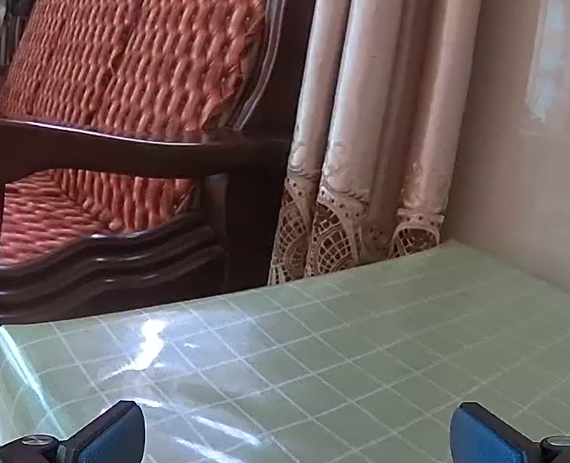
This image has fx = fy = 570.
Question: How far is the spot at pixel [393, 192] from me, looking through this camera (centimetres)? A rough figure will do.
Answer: about 71 centimeters

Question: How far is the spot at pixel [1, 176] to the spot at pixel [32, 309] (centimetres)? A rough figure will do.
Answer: about 17 centimeters

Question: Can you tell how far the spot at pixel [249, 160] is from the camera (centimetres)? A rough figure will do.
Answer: about 75 centimeters

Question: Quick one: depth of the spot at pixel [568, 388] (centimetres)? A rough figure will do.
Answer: about 38 centimeters

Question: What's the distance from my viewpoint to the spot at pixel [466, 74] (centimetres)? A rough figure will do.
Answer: about 64 centimeters

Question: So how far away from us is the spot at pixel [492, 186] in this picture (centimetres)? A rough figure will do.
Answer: about 68 centimeters

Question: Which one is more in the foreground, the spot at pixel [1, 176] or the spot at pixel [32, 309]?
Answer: the spot at pixel [1, 176]

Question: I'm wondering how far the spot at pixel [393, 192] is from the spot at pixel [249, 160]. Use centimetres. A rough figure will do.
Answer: about 19 centimeters

